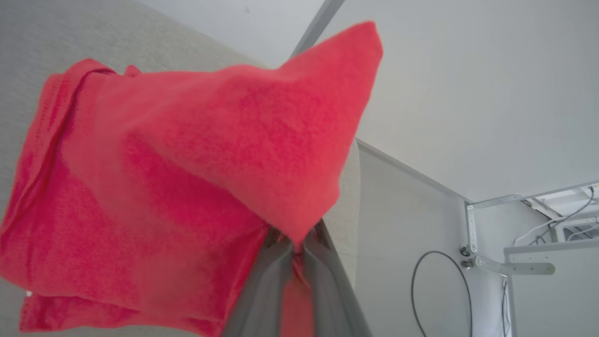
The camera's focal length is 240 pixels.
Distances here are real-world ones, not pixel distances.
1. Please estimate how far the point at (72, 15) lies from the point at (133, 9). Roughly is fine.
0.06m
2. How much distance lies between the point at (507, 35) and the point at (34, 261), point to point? Roughly is fine.
0.70m
3. How far is the point at (232, 54) from me, looking through this camera? Roughly is fine.
0.33m
4. how far away is the point at (24, 251) from the point at (63, 277)
Roughly is fine.
0.03m
5. What's the depth of the point at (34, 261) in this frame? Roughly is fine.
0.15m
